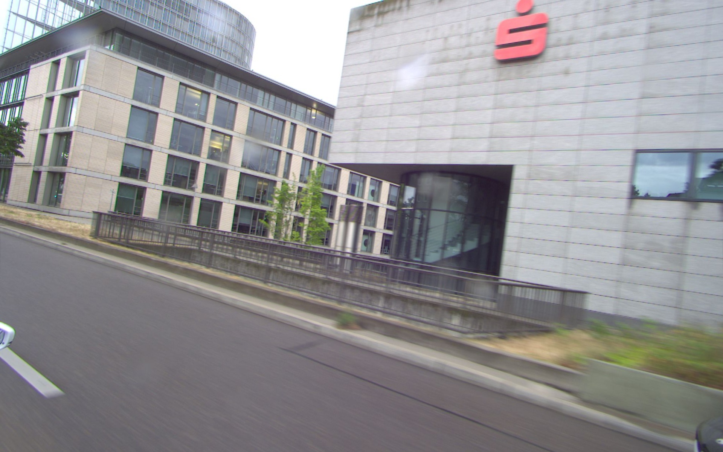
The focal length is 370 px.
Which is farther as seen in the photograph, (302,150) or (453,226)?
(302,150)

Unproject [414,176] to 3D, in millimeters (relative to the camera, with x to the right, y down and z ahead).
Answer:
(2541, -2803, 18261)

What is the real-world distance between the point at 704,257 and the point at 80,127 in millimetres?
43247

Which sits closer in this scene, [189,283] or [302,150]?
[189,283]

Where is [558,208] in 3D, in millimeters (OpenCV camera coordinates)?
(6673, -905, 12696)

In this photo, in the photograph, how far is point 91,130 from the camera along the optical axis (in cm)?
3404

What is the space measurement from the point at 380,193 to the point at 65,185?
3677 centimetres

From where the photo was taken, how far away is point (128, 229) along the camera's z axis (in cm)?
1203

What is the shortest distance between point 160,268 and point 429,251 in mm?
12022

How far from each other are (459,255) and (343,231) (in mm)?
7857

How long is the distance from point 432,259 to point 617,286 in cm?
675

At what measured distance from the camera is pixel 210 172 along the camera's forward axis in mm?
41300

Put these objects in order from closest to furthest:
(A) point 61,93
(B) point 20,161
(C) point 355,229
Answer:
(C) point 355,229 → (A) point 61,93 → (B) point 20,161

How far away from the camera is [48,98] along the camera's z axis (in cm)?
3769

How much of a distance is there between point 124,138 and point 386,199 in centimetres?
3366

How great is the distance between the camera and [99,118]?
34365 millimetres

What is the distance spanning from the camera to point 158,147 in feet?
123

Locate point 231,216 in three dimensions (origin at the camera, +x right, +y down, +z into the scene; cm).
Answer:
(-1491, -211, 4220)

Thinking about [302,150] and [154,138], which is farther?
[302,150]

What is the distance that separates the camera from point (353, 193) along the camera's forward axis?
178 ft

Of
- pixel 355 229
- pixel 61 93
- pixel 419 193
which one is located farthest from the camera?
pixel 61 93

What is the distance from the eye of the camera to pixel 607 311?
38.3ft

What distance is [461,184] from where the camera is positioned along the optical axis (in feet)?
57.3
